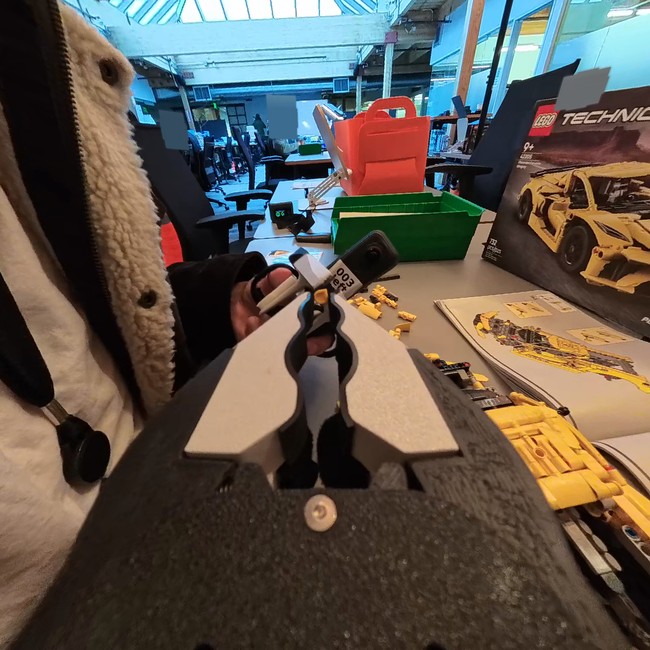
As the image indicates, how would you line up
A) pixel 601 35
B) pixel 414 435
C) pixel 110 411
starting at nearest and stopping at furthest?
pixel 414 435
pixel 110 411
pixel 601 35

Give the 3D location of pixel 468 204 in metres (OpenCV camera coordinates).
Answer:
(0.305, -0.255, 0.579)

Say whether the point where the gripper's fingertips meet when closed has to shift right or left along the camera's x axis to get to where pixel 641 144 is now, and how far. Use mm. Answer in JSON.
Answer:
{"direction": "right", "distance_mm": 381}

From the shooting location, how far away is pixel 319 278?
0.519ft

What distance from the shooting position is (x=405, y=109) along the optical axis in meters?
0.924

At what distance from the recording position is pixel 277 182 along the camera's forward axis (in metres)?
2.836

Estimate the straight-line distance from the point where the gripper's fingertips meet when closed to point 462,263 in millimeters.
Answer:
525

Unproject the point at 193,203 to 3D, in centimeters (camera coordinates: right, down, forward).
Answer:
(-55.2, -50.7, 114.2)

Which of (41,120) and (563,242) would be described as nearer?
(41,120)

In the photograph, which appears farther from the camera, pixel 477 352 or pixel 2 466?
pixel 477 352

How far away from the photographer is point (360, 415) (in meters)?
0.072

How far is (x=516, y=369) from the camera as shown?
0.975ft

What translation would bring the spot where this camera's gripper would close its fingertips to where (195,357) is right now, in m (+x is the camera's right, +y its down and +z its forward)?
(-0.161, 0.056, 0.189)

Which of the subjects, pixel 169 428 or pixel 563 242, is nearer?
pixel 169 428

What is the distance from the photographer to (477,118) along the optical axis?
10.759 ft

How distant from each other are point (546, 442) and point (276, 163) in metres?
3.241

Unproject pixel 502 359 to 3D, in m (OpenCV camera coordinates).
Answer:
(0.209, 0.040, 0.320)

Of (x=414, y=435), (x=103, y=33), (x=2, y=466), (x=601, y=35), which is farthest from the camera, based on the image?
(x=103, y=33)

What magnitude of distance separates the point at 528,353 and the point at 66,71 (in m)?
0.454

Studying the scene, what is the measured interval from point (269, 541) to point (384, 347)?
0.213ft

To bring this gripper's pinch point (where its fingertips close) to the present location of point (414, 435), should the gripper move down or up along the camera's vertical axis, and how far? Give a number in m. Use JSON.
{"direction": "down", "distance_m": 0.042}

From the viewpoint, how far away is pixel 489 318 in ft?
1.304

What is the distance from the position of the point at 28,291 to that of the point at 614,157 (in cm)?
61.0

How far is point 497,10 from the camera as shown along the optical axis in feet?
14.813

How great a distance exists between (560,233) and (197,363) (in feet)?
1.857

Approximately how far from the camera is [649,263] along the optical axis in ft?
1.095

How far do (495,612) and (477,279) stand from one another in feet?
1.817
